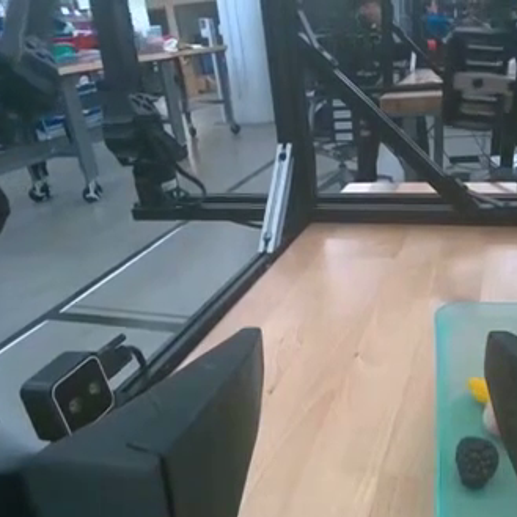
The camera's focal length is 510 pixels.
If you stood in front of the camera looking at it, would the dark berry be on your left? yes
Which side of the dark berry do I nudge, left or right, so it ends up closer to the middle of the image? right
